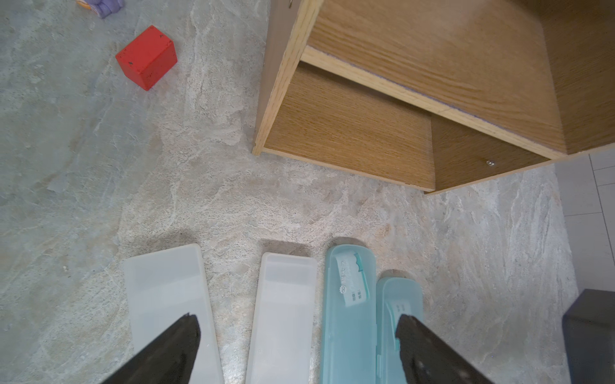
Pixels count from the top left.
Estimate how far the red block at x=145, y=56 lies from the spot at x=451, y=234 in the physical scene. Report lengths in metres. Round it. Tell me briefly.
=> Somewhere around 0.51 meters.
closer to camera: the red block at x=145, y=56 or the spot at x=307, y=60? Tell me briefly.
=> the spot at x=307, y=60
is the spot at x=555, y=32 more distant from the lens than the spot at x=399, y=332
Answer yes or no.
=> yes
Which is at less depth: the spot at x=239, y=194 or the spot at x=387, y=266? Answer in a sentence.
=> That would be the spot at x=239, y=194.
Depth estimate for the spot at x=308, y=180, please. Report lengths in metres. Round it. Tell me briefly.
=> Roughly 0.31 meters.
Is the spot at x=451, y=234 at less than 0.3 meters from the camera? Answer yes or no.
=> no
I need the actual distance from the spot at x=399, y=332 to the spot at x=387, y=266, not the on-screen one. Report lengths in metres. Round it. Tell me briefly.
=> Best guess: 0.26 meters.
